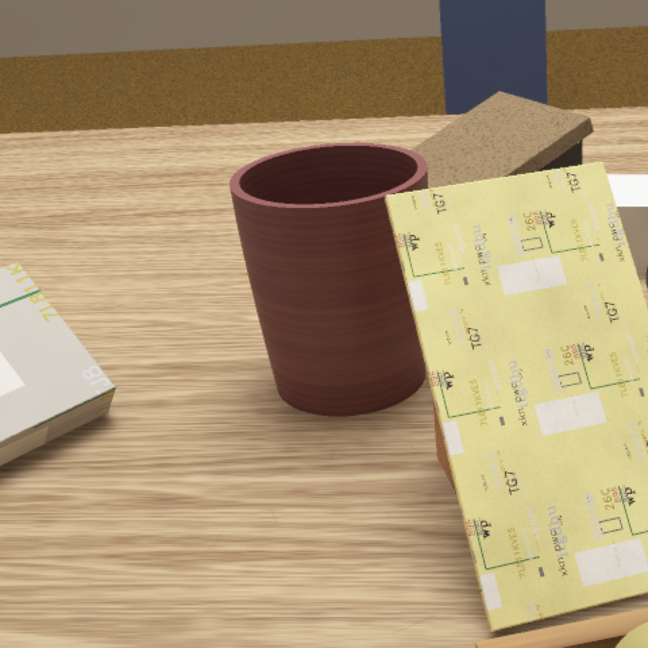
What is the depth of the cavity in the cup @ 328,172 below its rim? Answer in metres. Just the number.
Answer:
0.106
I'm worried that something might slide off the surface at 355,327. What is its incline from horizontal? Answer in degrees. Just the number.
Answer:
85
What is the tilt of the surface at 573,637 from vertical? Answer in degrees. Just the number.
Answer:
88
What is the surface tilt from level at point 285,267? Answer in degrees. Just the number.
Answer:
87
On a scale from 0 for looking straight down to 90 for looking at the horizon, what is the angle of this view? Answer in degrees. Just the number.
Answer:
64
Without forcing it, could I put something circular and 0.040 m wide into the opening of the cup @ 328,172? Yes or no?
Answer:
yes
